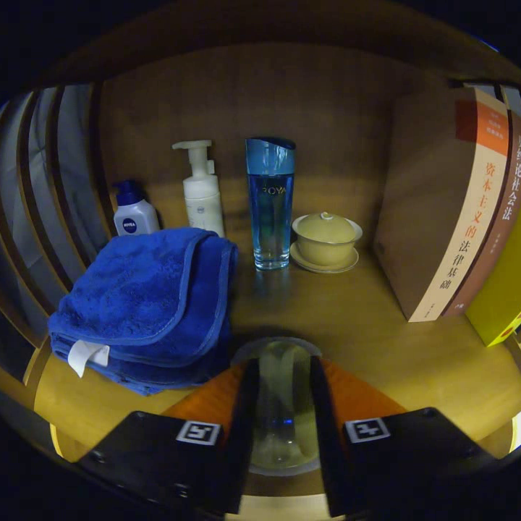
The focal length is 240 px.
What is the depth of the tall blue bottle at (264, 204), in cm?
27.9
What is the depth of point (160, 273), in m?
0.169
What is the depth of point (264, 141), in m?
0.209
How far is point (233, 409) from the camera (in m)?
0.083
